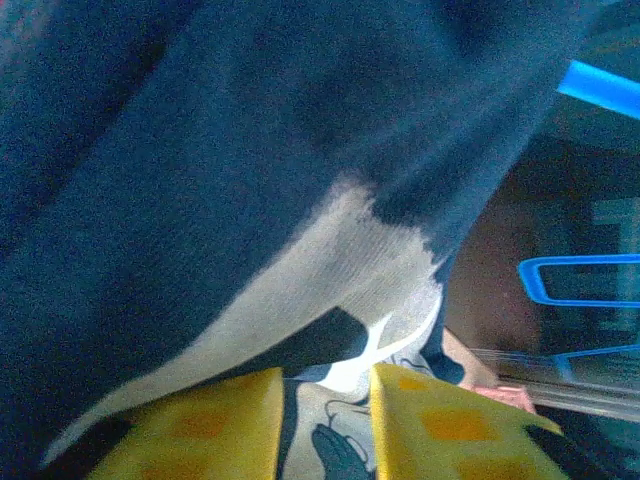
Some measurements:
<question>I want to know how far the point at (x=608, y=256) is from the camera.</question>
<answer>Roughly 0.325m</answer>
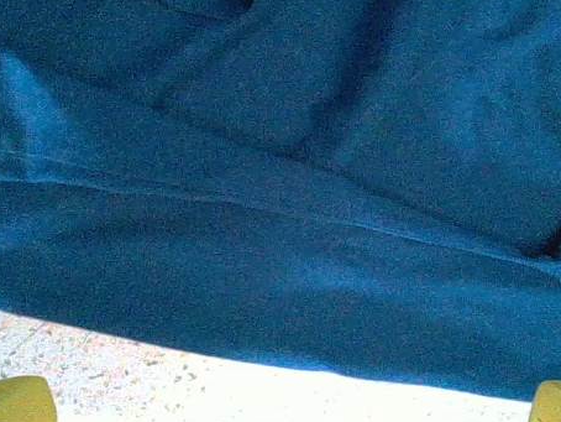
<question>I want to know how far the point at (x=445, y=48) is from the camera.</question>
<answer>Roughly 0.288m</answer>
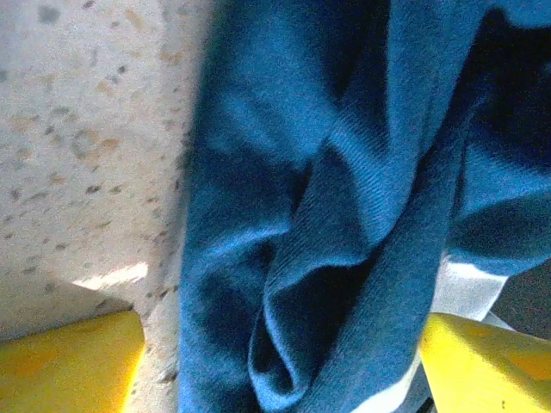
<question>I want to know how far the point at (x=234, y=290) is from the camera.</question>
<answer>Roughly 0.097m</answer>
